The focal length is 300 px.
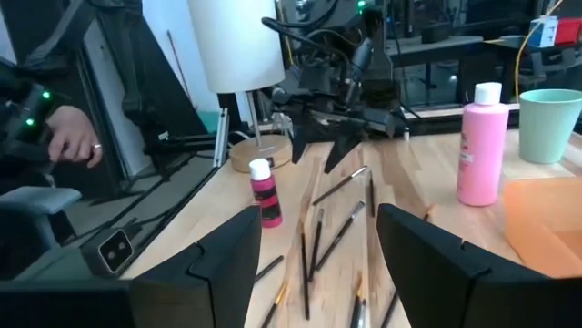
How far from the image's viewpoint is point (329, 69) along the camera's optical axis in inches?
14.19

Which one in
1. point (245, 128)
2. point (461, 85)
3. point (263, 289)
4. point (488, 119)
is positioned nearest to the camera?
point (263, 289)

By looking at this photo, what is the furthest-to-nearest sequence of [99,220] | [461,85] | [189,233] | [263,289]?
[461,85]
[99,220]
[189,233]
[263,289]

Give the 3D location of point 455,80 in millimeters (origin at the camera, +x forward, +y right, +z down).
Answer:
(3879, 2102, -1106)

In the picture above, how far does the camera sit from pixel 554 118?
1.449 ft

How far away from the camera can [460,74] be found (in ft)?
10.930

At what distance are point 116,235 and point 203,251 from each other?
1.260 ft

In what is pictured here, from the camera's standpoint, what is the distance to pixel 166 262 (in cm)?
6.4

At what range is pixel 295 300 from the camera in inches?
12.16

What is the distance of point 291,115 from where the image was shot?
0.437 metres

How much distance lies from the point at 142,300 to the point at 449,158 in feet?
1.942

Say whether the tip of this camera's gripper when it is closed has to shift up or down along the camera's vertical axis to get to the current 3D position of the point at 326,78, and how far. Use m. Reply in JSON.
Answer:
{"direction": "up", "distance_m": 0.123}

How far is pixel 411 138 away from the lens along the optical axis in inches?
26.06

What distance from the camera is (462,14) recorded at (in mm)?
3217

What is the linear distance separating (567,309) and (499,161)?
409mm

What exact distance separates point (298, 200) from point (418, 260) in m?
0.417

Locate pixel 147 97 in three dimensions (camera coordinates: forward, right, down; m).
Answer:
(0.773, -0.394, -0.177)

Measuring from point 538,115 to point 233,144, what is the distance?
612mm

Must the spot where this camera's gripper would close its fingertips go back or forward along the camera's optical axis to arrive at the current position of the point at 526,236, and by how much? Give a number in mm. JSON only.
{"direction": "forward", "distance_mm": 186}

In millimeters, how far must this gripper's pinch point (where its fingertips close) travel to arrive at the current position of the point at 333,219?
329

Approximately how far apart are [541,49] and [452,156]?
1.926m

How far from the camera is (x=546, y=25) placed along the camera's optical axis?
5.825 feet

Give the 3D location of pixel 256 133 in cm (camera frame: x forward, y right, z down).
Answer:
(65.2, -8.8, -6.8)

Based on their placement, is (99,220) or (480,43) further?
(99,220)

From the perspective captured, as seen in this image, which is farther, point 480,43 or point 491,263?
point 480,43

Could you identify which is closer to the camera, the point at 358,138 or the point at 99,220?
the point at 358,138

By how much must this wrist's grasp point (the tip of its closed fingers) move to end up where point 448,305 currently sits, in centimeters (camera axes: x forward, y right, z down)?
(-4.4, 2.4, 1.3)
